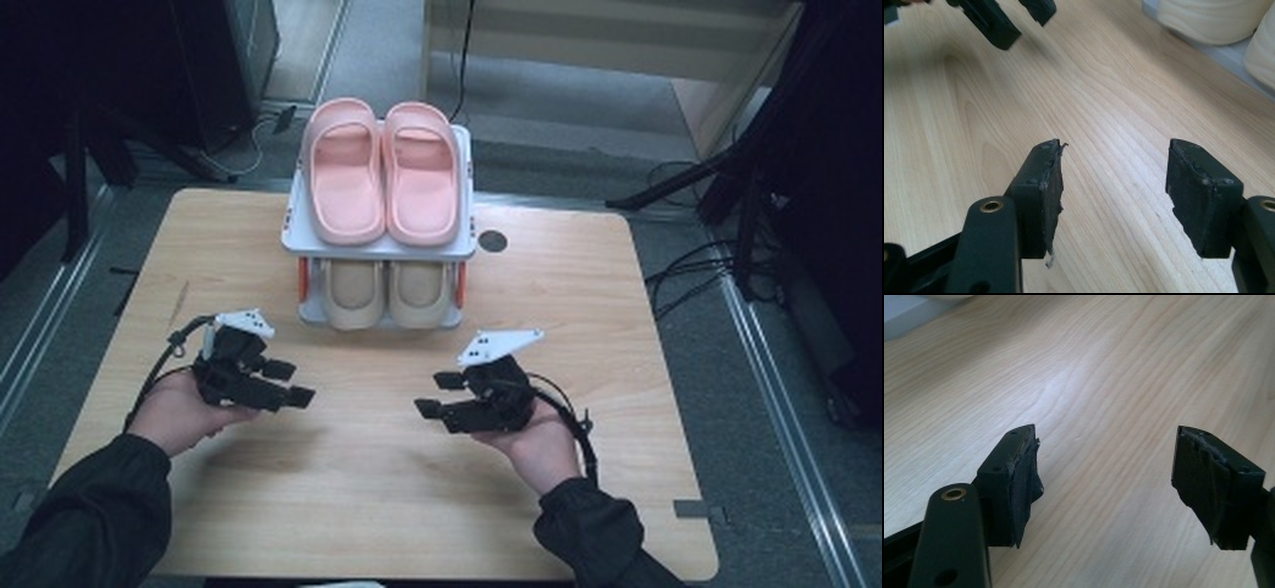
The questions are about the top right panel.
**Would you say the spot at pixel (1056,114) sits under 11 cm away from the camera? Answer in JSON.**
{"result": false}

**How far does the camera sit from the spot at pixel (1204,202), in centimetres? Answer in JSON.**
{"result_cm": 7.3}

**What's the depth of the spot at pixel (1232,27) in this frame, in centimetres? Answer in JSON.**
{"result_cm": 19.4}

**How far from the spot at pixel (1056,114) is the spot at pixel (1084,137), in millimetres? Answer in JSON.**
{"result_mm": 37}

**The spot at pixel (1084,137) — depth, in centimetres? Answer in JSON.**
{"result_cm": 21.2}

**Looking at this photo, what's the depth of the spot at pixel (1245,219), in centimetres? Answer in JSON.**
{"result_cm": 6.7}

